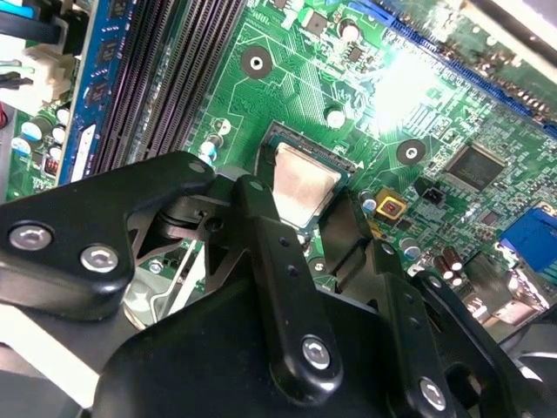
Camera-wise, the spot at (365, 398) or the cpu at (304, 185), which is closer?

The spot at (365, 398) is the nearer one.

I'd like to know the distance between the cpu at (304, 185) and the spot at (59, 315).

It comes to 108 millimetres.

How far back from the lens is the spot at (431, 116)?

I'd say 141 millimetres.

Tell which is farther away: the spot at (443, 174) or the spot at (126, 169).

The spot at (443, 174) is further.

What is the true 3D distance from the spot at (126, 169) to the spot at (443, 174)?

131 millimetres

